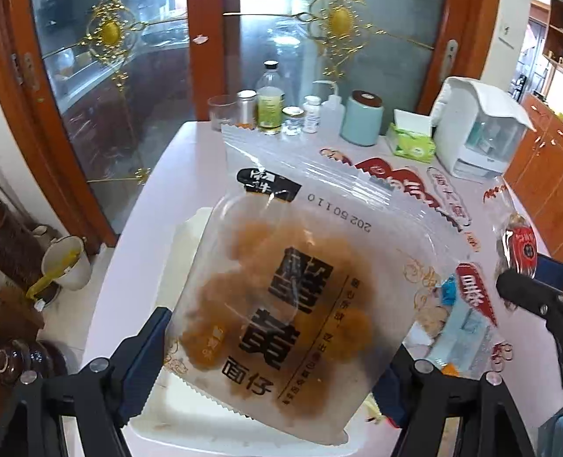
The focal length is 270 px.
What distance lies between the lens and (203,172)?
1.876 ft

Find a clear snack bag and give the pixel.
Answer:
[286,303]

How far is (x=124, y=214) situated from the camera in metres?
1.095

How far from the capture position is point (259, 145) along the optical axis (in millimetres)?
102

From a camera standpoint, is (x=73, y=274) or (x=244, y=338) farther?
(x=73, y=274)

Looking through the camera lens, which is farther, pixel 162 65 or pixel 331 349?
pixel 162 65

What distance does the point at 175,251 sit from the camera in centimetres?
34.2

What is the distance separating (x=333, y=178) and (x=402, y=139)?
0.684m

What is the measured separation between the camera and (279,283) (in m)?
0.082

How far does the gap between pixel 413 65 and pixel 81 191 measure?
4.431 ft

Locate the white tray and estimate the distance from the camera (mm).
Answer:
(189, 421), 259 mm

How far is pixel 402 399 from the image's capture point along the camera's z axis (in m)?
0.063

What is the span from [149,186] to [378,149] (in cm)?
60.1

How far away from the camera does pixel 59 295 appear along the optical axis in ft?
3.296

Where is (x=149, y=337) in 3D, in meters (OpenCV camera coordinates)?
(-0.045, 0.038, 0.080)

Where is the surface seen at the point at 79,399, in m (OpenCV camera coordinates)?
(-0.054, 0.047, 0.047)

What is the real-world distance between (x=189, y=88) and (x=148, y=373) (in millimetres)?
811

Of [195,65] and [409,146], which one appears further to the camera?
[409,146]

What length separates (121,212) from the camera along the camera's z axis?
108.4cm
